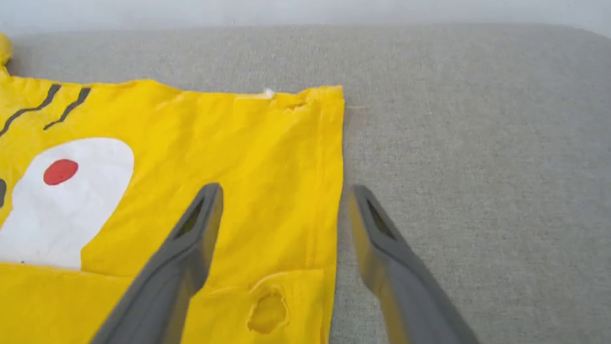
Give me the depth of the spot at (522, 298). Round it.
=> Approx. 18 cm.
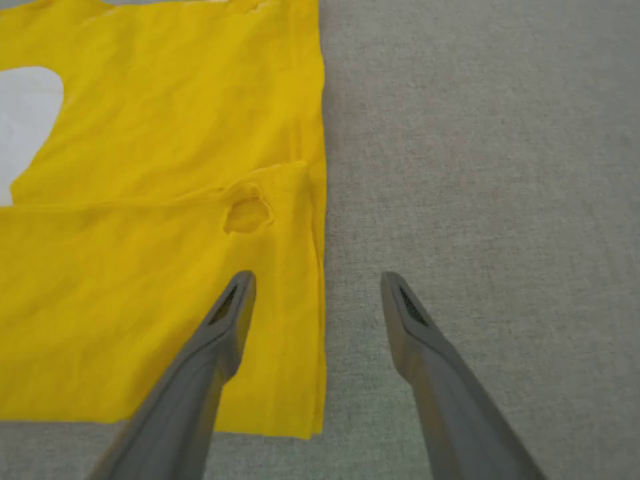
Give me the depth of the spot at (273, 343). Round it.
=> Approx. 12 cm.
